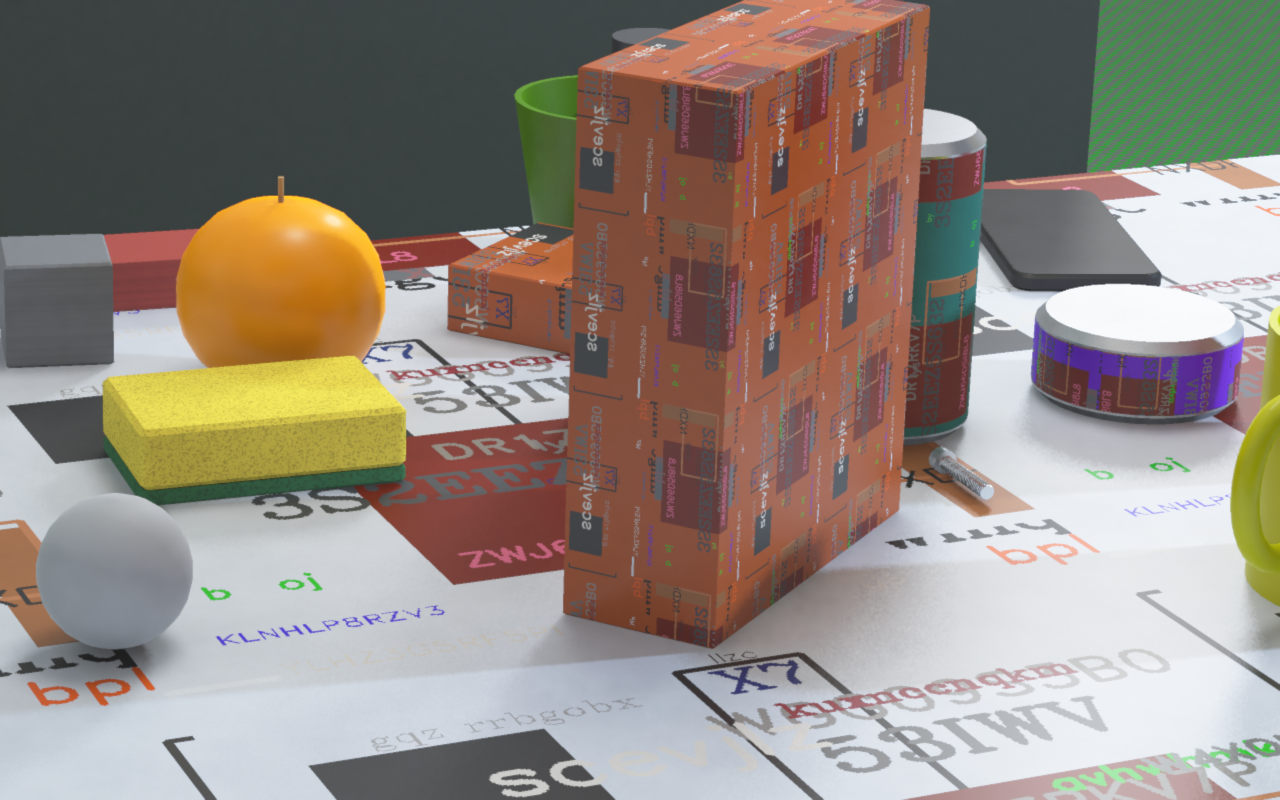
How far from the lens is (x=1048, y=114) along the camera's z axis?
2.08 metres

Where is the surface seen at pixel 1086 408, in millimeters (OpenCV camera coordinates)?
(180, 3, 1413)

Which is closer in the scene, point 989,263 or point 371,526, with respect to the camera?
point 371,526

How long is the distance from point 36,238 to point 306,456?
215 mm

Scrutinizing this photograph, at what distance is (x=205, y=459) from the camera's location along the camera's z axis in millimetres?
1289

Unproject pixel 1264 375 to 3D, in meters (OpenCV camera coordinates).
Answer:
(0.220, -0.009, 1.234)

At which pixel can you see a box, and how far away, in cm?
(739, 308), 114.6 cm

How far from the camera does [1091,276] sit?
157.8 centimetres

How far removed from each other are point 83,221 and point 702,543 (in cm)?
76.0

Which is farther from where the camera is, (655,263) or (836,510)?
(836,510)

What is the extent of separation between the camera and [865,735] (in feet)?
3.67

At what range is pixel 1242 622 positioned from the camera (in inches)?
47.92

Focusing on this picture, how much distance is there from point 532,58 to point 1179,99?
3.76 meters

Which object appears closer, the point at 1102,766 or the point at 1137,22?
the point at 1102,766

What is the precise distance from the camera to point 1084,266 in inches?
62.56

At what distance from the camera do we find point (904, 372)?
1.29 meters

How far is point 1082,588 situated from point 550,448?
0.756 ft

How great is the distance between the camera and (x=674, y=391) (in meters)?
1.16

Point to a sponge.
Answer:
[253,430]
